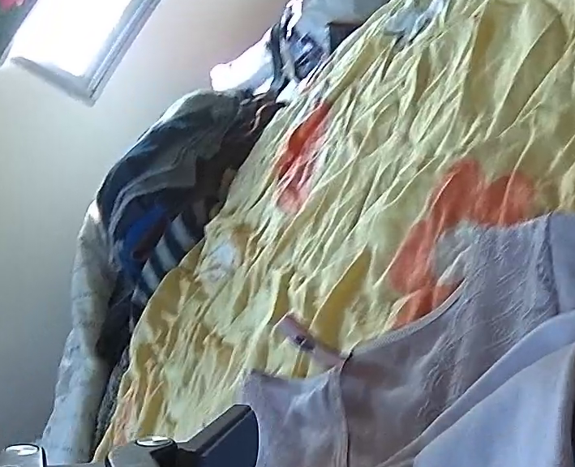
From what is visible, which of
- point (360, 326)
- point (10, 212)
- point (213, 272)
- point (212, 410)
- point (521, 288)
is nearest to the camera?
point (521, 288)

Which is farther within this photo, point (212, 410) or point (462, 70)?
point (212, 410)

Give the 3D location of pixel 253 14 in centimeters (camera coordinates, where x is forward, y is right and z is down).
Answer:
(228.1, -15.5, -85.8)

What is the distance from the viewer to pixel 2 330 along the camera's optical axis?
2.100 meters

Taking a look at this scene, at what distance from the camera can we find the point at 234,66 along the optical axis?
1421mm

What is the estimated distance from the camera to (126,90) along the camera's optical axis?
218.2cm

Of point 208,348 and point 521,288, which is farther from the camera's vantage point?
point 208,348

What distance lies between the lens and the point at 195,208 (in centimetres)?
80.0

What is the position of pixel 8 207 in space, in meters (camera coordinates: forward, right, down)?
(2.087, -1.046, -0.107)

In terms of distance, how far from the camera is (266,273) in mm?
499

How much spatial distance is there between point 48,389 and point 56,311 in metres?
0.306

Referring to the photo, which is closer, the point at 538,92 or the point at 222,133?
the point at 538,92

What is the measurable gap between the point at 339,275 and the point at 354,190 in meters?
0.071

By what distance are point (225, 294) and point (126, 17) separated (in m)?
1.903

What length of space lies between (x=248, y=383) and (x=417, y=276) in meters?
0.129

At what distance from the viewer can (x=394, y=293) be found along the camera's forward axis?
30.4 centimetres

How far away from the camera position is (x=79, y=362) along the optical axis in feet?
4.391

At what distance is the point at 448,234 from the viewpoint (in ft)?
0.924

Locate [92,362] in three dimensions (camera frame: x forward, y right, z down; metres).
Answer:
(1.148, -0.397, 0.247)

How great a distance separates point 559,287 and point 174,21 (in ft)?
7.403

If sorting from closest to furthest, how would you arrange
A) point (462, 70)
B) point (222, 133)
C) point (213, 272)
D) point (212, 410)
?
point (462, 70) < point (212, 410) < point (213, 272) < point (222, 133)

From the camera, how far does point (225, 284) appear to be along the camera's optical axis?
0.604 meters

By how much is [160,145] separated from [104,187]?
0.127m
